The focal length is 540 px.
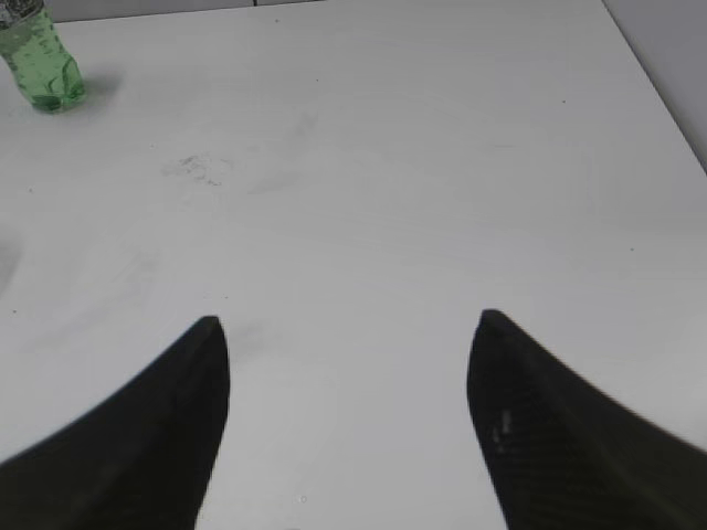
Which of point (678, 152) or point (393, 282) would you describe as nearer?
point (393, 282)

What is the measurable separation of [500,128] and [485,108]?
3.0cm

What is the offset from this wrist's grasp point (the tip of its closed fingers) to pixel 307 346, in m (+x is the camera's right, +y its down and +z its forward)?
(-0.032, 0.044, 0.248)

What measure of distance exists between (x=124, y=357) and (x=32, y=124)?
0.306 metres

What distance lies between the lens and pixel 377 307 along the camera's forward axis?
38.4 centimetres

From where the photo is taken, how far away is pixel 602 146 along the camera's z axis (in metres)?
0.468

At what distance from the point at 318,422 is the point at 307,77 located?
1.182 feet

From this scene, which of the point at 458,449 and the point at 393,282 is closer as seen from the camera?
the point at 458,449

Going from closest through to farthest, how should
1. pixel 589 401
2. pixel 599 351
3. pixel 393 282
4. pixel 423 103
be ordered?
pixel 589 401
pixel 599 351
pixel 393 282
pixel 423 103

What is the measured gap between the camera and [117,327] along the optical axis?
1.272 ft

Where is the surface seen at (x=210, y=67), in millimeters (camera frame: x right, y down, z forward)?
(-155, -189, 582)

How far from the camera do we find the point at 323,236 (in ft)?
1.401

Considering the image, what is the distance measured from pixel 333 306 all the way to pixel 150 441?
314 millimetres

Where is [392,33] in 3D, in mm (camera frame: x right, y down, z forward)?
(40, -232, 598)

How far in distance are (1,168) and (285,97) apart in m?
0.270

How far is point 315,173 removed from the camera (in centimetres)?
47.1

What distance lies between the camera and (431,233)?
1.386 ft

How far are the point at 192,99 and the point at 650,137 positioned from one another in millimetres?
428

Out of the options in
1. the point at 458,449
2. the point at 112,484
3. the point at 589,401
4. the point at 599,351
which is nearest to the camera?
the point at 112,484

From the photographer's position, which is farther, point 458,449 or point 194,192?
point 194,192

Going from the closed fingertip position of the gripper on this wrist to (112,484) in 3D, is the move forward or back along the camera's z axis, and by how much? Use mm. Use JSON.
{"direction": "back", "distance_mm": 60}

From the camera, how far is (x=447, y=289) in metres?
0.389

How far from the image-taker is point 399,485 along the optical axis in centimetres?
31.1

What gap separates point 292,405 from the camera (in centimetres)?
34.4

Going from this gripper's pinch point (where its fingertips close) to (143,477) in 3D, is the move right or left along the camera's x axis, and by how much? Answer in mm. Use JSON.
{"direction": "left", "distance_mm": 26}

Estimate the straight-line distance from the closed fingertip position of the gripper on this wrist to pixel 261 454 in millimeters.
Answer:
236

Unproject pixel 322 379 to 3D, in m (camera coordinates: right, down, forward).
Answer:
(-0.022, 0.088, 0.354)
